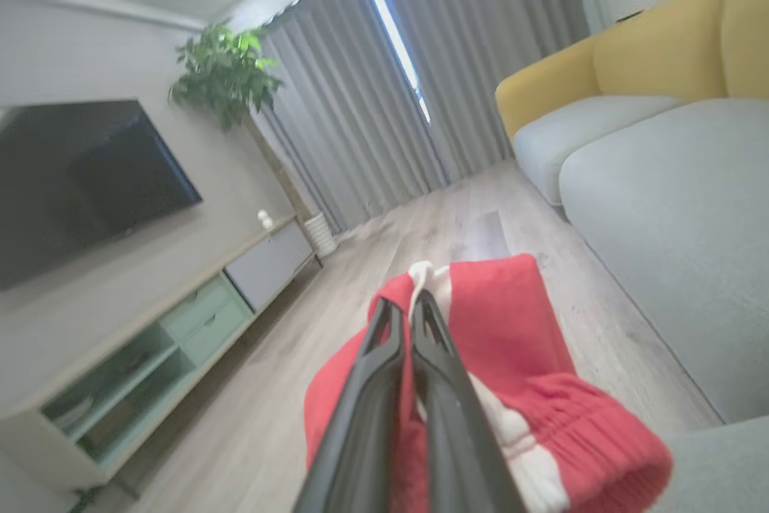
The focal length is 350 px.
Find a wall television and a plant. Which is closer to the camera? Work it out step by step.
Wall television: pixel (57, 186), depth ≈ 156.4 cm
Plant: pixel (223, 71), depth ≈ 249.5 cm
Depths: 156.4 < 249.5
Closer to the camera: wall television
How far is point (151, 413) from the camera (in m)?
1.436
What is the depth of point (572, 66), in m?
2.188
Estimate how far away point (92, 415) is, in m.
1.252
